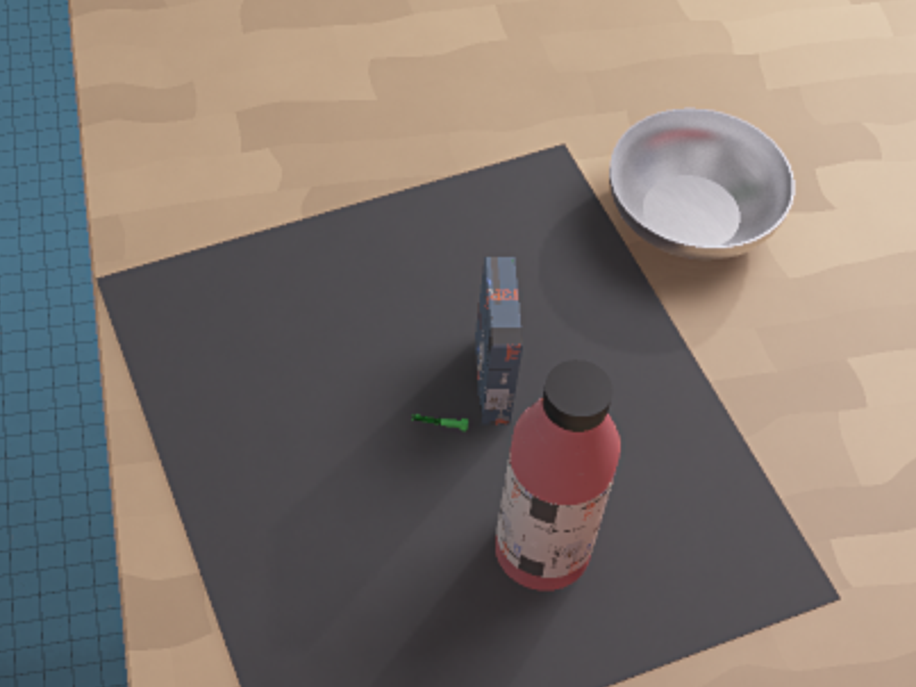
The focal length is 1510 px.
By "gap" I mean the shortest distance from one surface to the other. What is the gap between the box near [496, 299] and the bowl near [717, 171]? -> 0.097 m.
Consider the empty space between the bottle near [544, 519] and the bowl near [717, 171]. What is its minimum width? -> 0.170 m.
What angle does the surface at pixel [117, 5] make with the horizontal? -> 0°.
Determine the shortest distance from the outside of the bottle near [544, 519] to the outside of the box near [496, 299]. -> 0.051 m.
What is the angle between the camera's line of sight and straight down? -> 35°.
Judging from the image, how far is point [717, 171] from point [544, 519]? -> 0.316 m.
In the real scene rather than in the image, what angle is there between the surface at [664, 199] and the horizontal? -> 0°.
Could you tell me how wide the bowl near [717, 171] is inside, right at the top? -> 0.106 m.
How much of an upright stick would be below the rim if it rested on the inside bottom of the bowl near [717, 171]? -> 0.033 m.
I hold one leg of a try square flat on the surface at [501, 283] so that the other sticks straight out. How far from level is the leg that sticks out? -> 89°.
